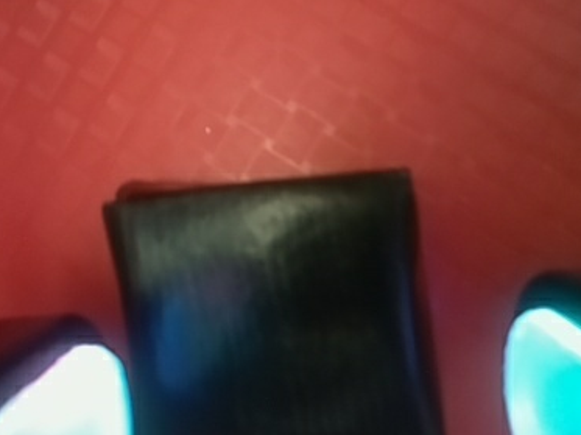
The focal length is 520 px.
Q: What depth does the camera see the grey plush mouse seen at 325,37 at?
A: I can't spot any grey plush mouse.
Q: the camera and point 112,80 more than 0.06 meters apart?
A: yes
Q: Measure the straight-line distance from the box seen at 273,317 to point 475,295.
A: about 0.039 meters
